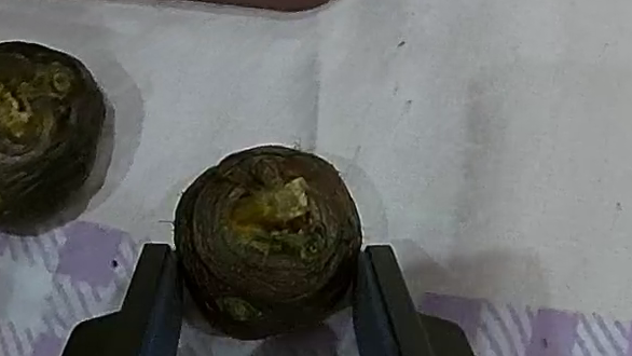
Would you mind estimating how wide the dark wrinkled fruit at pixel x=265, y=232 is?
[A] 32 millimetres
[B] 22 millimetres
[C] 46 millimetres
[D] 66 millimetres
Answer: [A] 32 millimetres
